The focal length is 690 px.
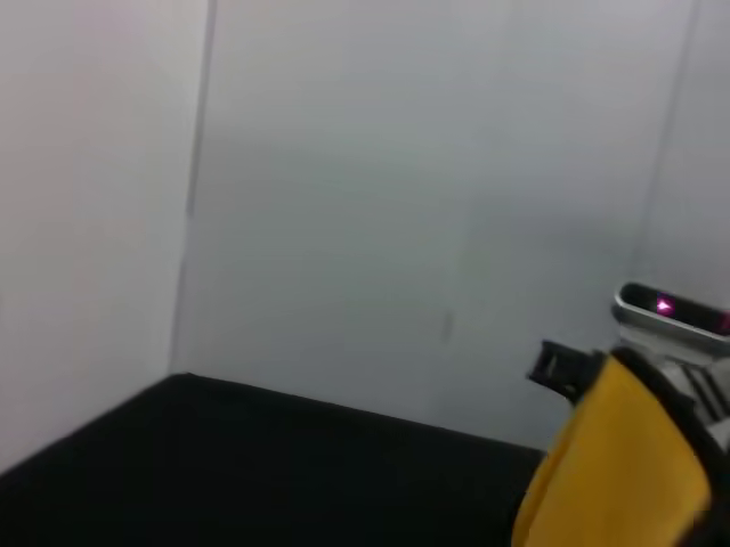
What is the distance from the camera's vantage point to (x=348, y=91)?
94.0cm

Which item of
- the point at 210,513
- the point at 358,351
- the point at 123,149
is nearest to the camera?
the point at 210,513

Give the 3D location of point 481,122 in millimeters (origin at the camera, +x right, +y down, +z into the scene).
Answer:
(165, -205, 922)

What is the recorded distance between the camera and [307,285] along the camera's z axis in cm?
98.6

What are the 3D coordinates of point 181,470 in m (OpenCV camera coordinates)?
(-0.182, 0.201, 0.727)

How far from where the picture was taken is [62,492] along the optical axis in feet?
2.14

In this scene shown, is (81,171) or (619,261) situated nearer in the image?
(81,171)

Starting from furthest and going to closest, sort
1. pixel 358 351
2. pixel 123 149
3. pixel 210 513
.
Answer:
pixel 358 351
pixel 123 149
pixel 210 513

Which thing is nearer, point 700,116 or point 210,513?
point 210,513

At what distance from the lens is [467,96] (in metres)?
0.92

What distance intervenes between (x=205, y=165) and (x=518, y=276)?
1.511 ft

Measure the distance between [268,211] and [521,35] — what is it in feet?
1.34

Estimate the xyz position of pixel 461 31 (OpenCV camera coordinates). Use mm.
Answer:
(135, -320, 910)

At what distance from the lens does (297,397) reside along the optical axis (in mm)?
987

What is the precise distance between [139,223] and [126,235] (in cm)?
3.4

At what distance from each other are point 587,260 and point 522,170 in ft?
0.49

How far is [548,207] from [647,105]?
176 millimetres

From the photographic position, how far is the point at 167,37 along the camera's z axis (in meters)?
0.87

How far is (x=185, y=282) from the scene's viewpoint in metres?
1.01

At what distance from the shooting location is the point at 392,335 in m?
0.98

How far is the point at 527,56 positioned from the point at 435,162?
0.18 m

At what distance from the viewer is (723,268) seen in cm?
90.9

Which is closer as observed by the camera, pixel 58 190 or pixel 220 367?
pixel 58 190
